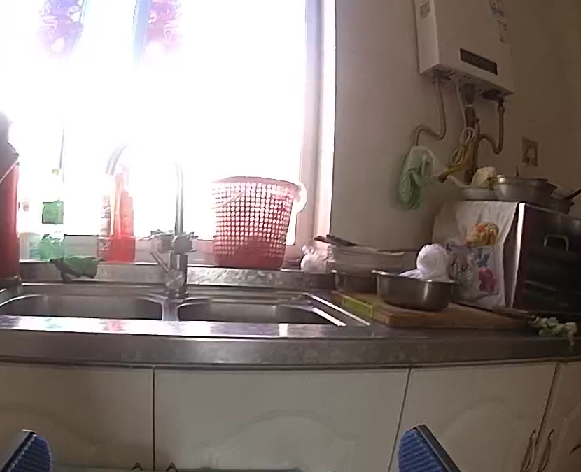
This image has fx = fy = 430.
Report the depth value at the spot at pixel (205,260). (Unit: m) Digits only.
1.105
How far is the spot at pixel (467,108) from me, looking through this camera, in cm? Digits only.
126.3
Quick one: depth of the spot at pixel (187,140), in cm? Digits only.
121.1
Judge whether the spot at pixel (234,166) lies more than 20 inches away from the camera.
yes
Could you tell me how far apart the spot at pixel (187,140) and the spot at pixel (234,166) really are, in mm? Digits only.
156
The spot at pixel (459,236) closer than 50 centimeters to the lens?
no
